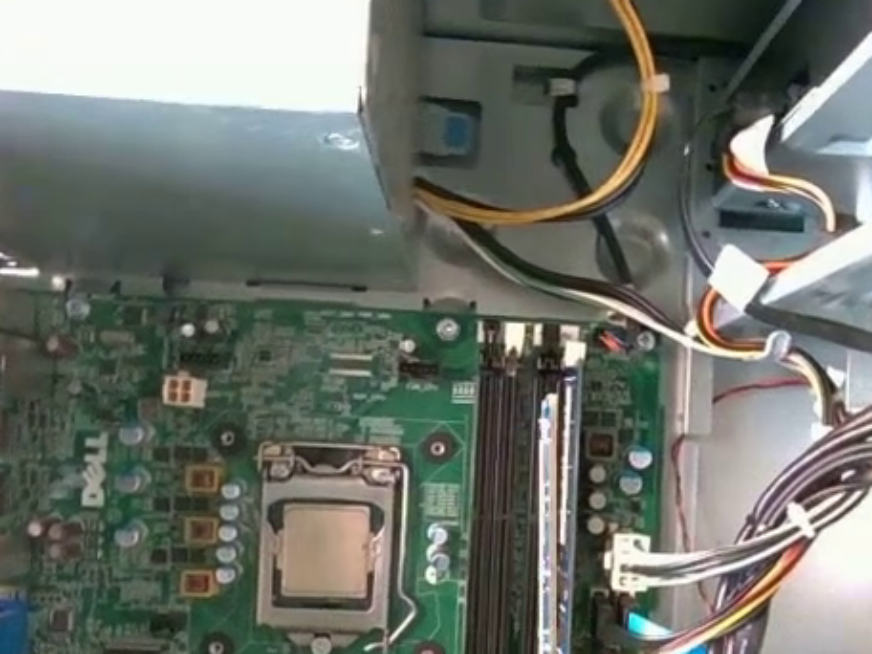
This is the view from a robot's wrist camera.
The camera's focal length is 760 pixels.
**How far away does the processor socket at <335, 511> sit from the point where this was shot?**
26.7 cm.

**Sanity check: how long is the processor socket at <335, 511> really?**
6.8 cm.

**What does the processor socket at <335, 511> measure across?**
4.8 cm.

